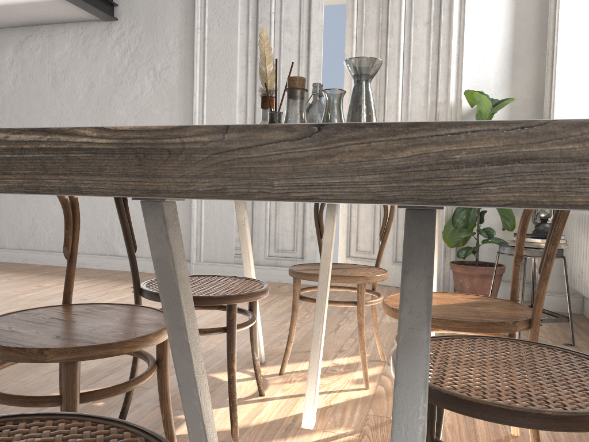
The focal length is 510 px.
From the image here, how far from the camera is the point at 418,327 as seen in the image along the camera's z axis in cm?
58

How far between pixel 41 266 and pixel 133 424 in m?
5.09

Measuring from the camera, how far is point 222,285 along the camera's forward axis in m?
1.78

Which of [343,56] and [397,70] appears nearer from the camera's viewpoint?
[397,70]

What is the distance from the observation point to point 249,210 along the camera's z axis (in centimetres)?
473

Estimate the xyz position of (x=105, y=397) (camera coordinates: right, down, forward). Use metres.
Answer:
(-0.40, 0.36, 1.07)

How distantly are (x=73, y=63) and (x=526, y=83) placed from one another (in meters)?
4.23

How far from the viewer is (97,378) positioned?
82.0 inches

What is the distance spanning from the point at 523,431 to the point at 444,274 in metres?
2.58

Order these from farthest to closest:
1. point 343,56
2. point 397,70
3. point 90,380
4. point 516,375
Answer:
point 343,56 → point 397,70 → point 90,380 → point 516,375

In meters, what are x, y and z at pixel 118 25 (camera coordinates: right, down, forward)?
(-1.72, -1.96, 4.98)

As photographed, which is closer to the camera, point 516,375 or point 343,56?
point 516,375

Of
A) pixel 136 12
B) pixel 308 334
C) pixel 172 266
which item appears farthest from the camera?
pixel 136 12

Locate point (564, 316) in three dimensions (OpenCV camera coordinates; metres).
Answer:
(1.49, 0.51, 2.82)

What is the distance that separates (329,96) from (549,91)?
304 cm

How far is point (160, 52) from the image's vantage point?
4.87 metres

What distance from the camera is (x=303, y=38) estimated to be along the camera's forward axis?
452cm

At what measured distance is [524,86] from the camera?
4000 millimetres

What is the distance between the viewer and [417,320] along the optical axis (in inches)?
23.1

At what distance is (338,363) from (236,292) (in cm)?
90

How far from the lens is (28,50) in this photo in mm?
5290

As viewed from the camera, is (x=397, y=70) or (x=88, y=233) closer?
(x=397, y=70)

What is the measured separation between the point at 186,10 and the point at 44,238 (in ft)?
8.99
